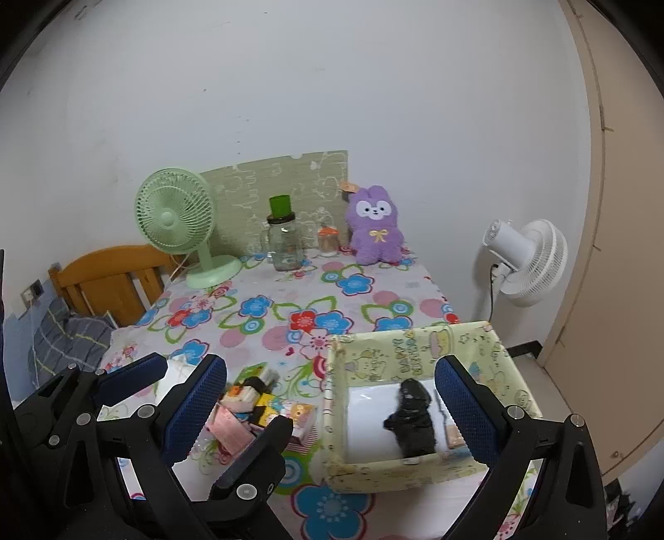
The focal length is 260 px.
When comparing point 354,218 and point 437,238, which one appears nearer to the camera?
point 354,218

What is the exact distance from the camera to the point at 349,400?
295 millimetres

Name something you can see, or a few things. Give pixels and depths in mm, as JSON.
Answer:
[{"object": "yellow box", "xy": [398, 471], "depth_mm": 146}]

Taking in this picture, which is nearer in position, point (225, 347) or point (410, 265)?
point (225, 347)

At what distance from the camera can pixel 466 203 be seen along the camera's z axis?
2.311 feet

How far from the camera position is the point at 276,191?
0.686 m

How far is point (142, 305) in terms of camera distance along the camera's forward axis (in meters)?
0.848

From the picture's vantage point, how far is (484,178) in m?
0.659

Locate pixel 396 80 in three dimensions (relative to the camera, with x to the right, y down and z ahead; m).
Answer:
(0.183, -0.566, 0.524)

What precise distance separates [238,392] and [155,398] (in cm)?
17.4

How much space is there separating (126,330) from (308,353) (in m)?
0.656

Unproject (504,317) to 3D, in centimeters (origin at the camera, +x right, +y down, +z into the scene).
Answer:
(77.9, 14.9, 94.7)

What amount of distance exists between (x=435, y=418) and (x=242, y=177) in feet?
2.367

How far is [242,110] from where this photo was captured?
1.829ft

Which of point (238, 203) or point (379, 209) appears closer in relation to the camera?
point (379, 209)

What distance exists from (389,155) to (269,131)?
1.121 feet

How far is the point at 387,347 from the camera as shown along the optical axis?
0.277 m

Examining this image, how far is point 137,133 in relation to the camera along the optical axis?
53.9cm
